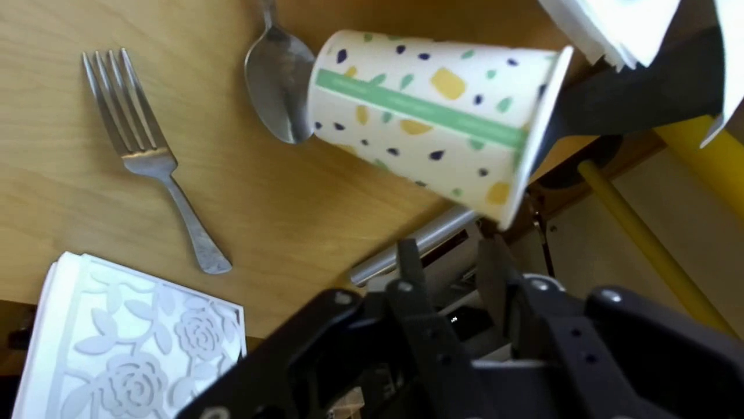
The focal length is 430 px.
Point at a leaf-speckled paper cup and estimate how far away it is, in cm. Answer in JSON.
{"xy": [435, 108], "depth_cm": 17.3}
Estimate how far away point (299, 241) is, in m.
0.374
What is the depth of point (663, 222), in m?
1.680
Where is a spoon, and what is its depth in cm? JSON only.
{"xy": [280, 57], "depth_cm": 22.4}
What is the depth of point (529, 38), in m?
0.276
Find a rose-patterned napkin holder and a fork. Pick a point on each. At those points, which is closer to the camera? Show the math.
Rose-patterned napkin holder: at (138, 339), depth ≈ 31.9 cm
Fork: at (143, 150), depth ≈ 24.2 cm
Compare the depths: 24.2 < 31.9
Answer: fork
